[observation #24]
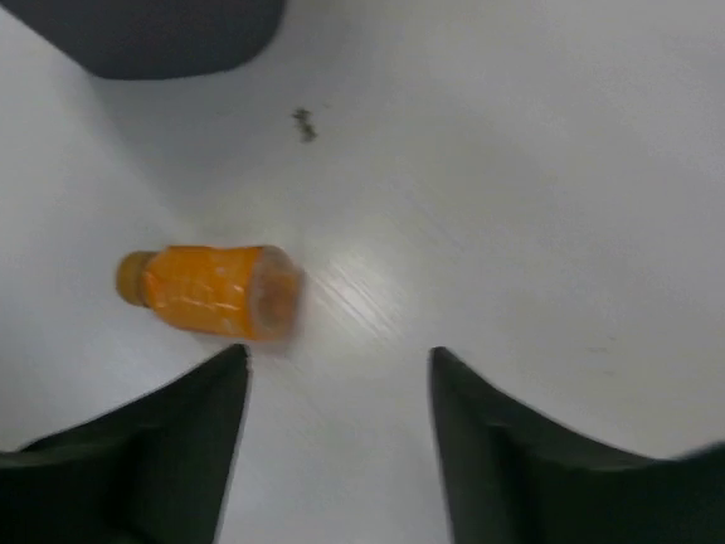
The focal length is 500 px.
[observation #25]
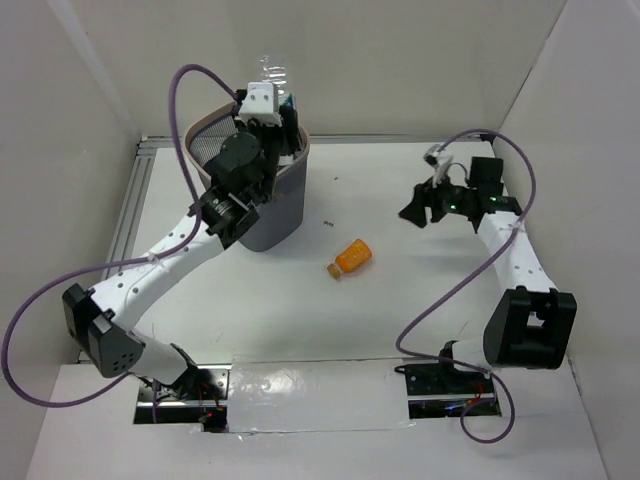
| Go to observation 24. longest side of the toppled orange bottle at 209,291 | 0.126 m |
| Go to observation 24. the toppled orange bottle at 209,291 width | 0.054 m |
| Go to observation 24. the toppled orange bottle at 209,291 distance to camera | 0.297 m |
